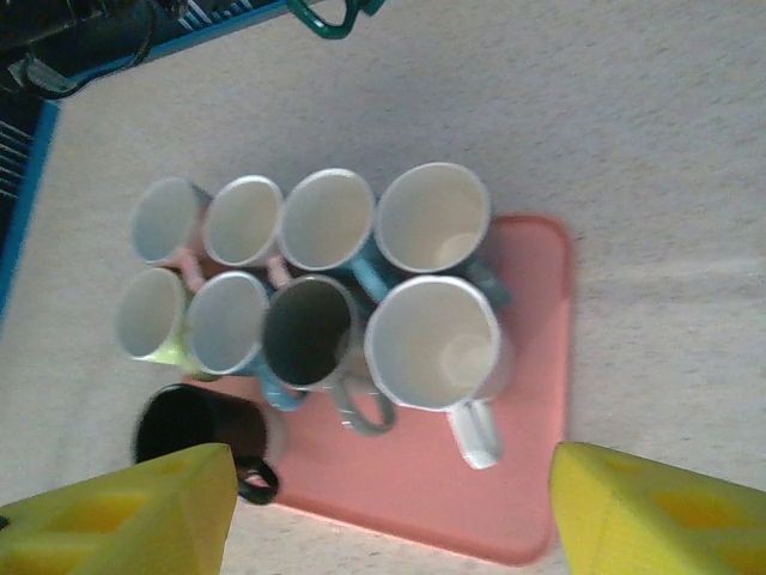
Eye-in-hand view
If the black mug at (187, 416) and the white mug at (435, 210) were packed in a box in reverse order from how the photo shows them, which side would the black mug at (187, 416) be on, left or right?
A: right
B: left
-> A: right
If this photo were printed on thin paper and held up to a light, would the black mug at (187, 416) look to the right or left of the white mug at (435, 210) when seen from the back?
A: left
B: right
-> B: right
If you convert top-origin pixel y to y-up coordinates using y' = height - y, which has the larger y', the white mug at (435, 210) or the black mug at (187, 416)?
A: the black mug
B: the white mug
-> B: the white mug
